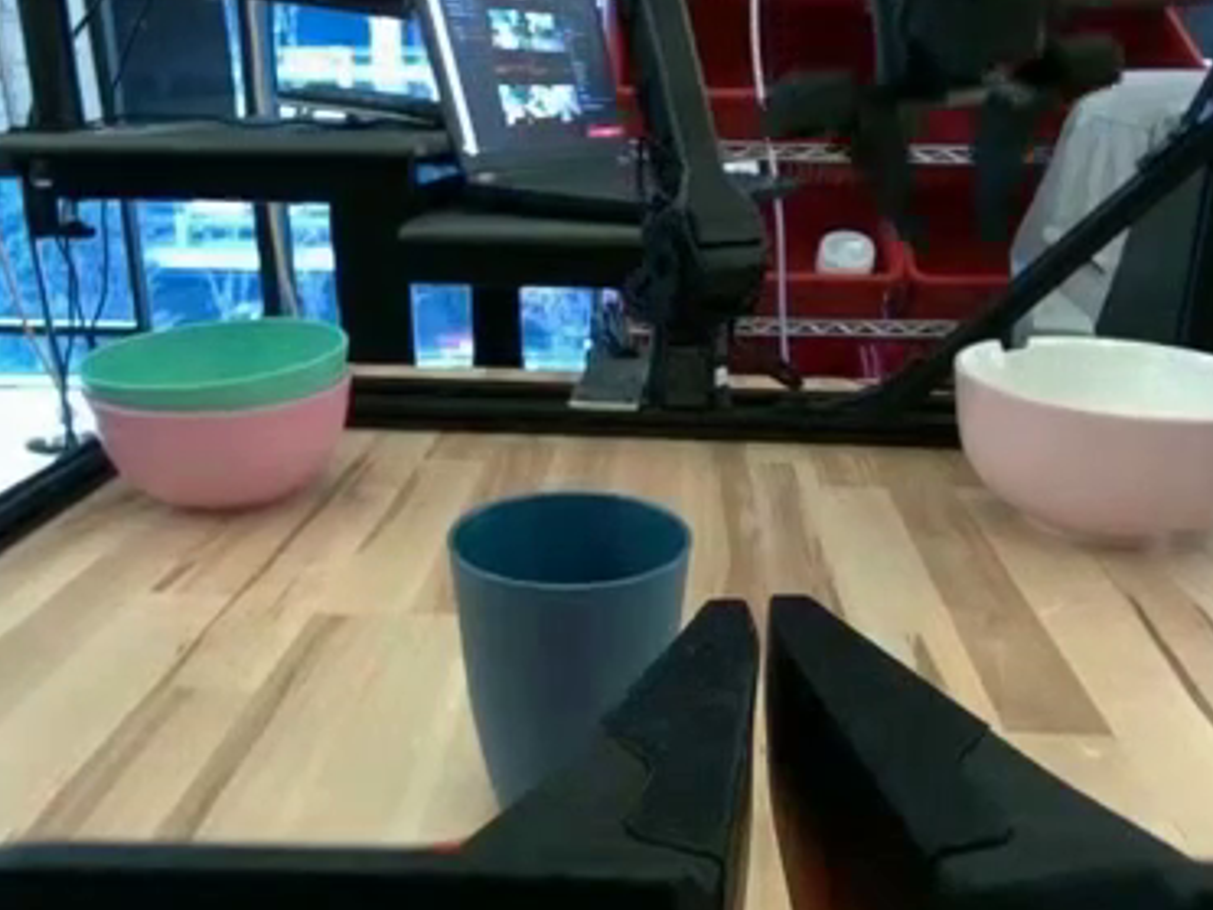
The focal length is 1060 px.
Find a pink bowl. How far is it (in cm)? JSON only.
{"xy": [233, 458], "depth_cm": 59.1}
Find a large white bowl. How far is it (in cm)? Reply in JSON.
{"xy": [1123, 432], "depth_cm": 53.6}
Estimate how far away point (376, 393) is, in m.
0.809
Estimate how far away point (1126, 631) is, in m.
0.503
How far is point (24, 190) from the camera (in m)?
1.114
